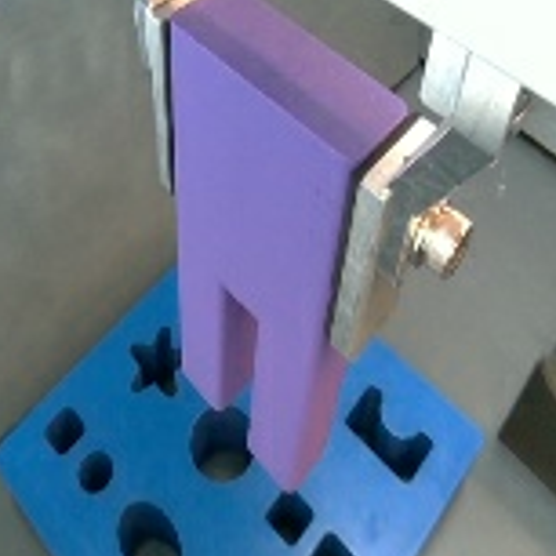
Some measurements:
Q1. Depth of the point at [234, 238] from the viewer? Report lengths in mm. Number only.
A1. 147

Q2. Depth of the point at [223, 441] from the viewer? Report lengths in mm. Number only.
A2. 398

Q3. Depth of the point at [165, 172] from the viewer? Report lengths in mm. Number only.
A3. 161

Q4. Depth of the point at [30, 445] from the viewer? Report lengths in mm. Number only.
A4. 350

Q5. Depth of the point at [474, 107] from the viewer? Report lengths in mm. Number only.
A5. 95

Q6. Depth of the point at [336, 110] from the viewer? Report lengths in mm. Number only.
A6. 121

